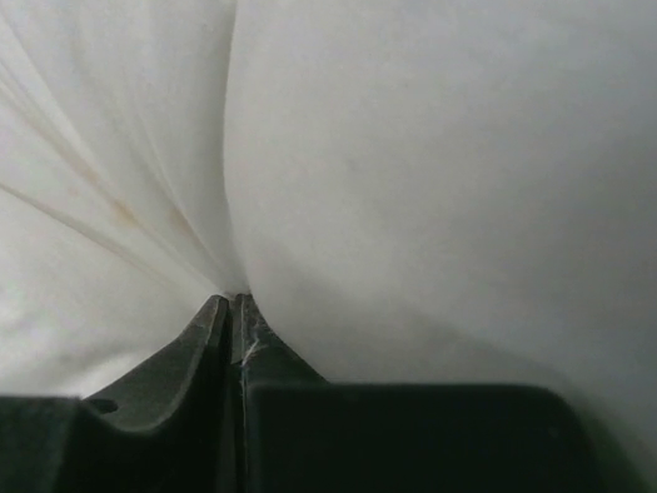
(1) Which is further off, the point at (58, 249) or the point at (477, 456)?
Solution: the point at (58, 249)
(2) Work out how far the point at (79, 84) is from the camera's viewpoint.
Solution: 17.2 cm
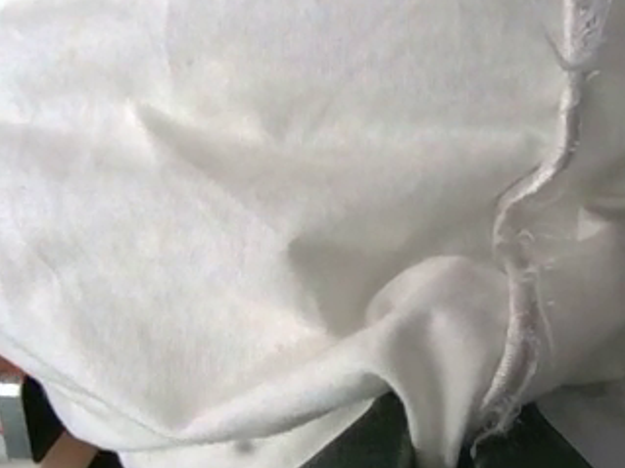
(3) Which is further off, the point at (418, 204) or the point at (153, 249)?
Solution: the point at (153, 249)
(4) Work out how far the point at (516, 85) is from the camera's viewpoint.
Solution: 12.3 cm
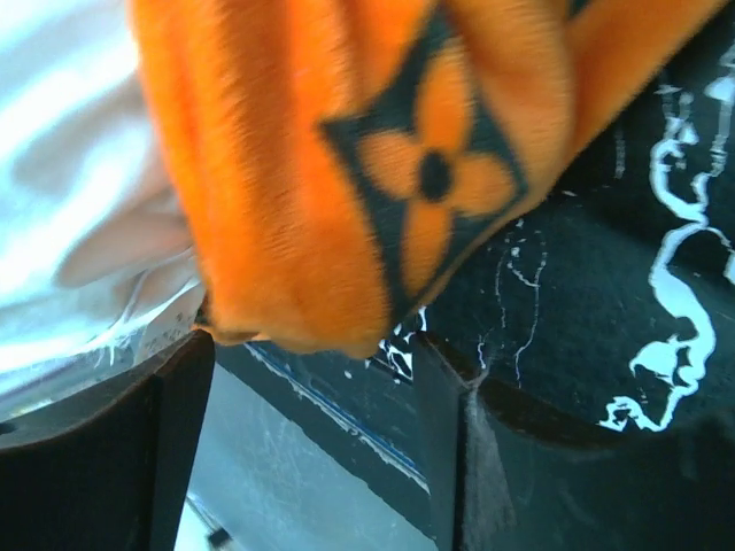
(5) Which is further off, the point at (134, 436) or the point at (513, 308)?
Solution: the point at (513, 308)
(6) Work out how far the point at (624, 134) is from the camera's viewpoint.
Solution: 18.0 cm
